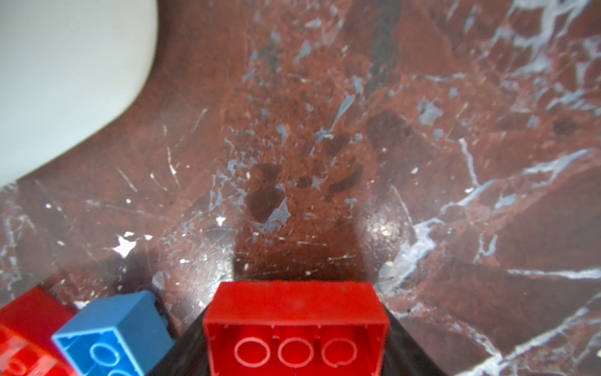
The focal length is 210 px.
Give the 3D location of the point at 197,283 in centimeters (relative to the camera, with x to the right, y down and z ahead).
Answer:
(-4.8, 4.4, 10.7)

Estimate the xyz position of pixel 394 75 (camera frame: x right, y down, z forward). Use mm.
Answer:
(36, -38, 74)

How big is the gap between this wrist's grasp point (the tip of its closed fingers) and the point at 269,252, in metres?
0.025

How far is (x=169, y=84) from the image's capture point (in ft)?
0.261

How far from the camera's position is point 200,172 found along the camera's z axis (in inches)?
3.52

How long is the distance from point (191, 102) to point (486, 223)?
12.8cm

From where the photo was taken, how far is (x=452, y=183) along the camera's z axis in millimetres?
84

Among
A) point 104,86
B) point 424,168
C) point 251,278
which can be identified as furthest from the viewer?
point 251,278

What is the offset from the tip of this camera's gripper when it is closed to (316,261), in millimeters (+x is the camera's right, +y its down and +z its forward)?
(12, -19, 5)

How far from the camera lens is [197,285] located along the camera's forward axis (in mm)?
108

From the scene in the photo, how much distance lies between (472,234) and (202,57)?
0.127m

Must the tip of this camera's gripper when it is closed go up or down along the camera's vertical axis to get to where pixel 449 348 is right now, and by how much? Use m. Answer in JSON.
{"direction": "down", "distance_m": 0.027}

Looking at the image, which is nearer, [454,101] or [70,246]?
[454,101]

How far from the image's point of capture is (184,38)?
7.5 cm

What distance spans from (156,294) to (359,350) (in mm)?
101

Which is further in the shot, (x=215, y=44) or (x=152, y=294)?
(x=152, y=294)

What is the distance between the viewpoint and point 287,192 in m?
0.090

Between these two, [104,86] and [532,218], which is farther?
[532,218]

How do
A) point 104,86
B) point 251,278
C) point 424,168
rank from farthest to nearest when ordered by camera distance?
point 251,278 > point 424,168 > point 104,86

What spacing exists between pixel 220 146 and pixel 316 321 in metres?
0.070

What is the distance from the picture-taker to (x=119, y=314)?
0.304ft

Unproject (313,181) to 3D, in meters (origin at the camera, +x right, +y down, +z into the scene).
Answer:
(0.009, -0.003, 0.088)

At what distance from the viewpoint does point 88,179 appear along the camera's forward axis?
0.307 feet

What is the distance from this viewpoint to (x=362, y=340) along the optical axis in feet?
0.263

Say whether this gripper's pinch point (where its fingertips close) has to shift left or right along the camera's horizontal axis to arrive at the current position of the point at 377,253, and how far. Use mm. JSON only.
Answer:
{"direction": "right", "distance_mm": 39}

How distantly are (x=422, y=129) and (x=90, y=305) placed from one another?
0.167m

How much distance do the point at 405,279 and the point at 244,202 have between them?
8.2 cm
